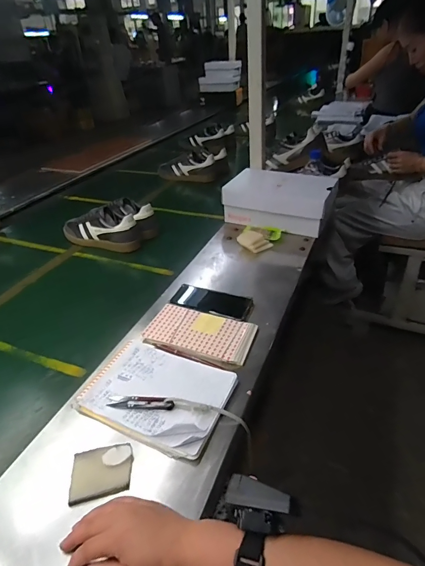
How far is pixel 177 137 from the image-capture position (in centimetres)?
174.4

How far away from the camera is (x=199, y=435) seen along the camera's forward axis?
0.48 meters

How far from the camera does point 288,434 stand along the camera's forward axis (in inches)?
45.75

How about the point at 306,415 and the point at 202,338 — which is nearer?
the point at 202,338

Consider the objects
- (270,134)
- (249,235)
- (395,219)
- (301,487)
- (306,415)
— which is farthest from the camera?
(270,134)

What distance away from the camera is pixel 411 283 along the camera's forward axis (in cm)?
142.1

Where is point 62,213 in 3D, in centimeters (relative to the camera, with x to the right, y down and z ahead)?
(-60.7, -28.3, 142.8)

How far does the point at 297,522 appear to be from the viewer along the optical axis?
1023 millimetres

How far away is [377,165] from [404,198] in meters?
0.16

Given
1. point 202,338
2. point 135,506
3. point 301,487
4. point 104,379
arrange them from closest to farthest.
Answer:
point 135,506 → point 104,379 → point 202,338 → point 301,487

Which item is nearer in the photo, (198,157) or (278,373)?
(278,373)

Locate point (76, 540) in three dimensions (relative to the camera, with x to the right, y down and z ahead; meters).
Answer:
(-0.148, 0.280, 0.385)

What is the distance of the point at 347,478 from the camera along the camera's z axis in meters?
1.07

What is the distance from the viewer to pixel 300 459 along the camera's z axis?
111.3 centimetres

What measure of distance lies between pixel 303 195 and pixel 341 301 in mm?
824

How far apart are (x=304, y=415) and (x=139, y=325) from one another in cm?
76.2

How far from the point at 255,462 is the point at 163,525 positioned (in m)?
0.82

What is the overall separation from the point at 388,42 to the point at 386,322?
162.1 cm

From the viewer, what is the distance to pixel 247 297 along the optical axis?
0.73 metres

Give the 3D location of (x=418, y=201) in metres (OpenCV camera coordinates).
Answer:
(0.729, -0.290, 1.248)

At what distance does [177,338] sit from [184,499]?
0.894 feet

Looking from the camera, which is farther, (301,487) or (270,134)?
(270,134)

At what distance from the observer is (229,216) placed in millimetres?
1031
